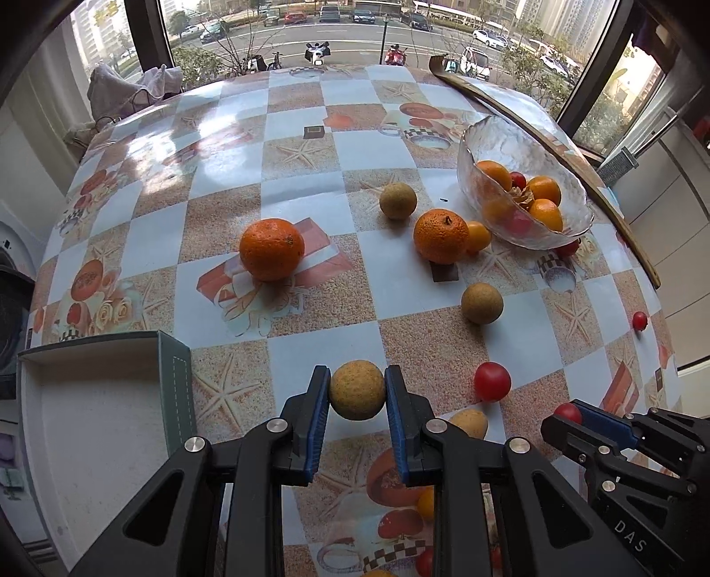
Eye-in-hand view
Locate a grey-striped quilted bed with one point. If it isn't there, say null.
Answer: null
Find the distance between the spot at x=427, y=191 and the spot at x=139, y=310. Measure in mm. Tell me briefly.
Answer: The estimated distance from the spot at x=139, y=310 to the spot at x=427, y=191 is 239 mm.
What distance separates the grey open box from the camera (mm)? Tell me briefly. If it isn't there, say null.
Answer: From the lens, the grey open box is about 120 mm away.
